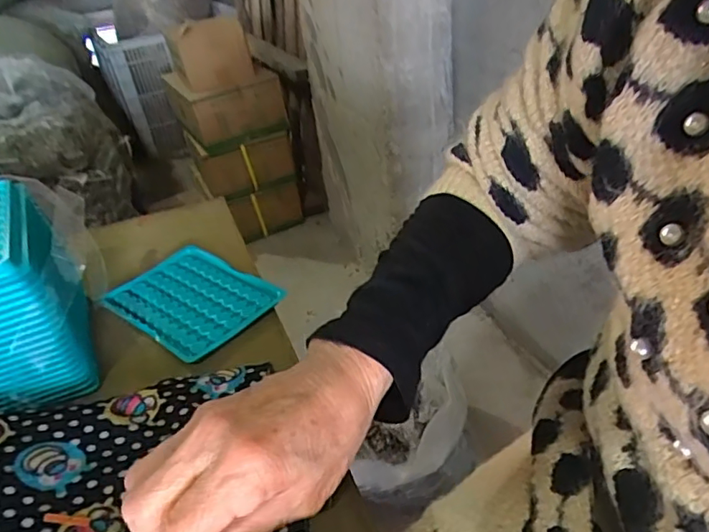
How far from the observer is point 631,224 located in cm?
20.4

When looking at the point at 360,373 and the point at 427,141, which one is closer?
the point at 360,373

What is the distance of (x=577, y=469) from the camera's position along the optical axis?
1.007 ft

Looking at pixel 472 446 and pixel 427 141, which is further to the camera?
pixel 427 141

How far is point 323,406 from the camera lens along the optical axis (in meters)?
0.26

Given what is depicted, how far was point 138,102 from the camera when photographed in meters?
2.52

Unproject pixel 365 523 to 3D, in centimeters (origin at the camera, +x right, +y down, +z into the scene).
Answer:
(0.6, 13.4, 28.2)

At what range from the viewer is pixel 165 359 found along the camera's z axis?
1.298 feet

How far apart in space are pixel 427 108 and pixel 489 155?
1027 mm

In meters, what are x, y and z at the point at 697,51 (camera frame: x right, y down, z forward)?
(0.116, -0.072, 0.178)

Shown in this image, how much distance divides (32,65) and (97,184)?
354 millimetres

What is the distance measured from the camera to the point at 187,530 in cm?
23.0

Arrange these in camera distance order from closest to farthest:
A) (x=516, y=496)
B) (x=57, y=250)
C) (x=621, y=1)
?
(x=621, y=1), (x=516, y=496), (x=57, y=250)

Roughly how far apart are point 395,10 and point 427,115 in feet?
0.83

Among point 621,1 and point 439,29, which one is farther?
point 439,29

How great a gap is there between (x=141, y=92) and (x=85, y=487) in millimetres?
2484

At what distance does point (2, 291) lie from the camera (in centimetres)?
31.4

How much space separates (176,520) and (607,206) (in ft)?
0.73

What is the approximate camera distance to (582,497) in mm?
290

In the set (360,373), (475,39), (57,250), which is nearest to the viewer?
(360,373)

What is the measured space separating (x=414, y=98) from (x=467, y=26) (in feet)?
0.67

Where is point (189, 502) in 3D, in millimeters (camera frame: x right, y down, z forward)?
(-69, 100, 232)

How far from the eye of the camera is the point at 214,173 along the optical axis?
181.7cm
